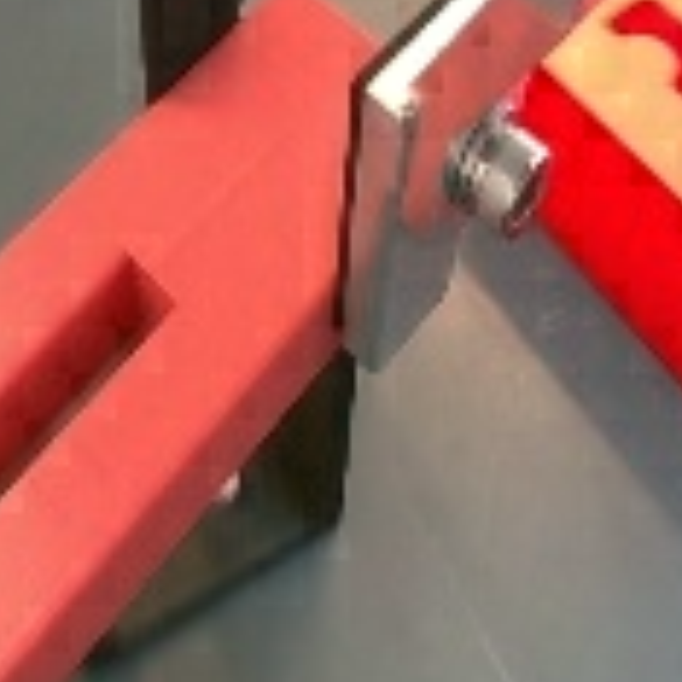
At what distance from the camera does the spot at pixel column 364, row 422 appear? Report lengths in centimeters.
31.9 centimeters
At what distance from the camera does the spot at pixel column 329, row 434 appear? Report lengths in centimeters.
26.6 centimeters
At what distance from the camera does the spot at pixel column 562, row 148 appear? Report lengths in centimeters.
34.5 centimeters
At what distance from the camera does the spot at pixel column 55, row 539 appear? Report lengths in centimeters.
12.1 centimeters
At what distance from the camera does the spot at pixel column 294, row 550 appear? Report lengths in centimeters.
29.2 centimeters
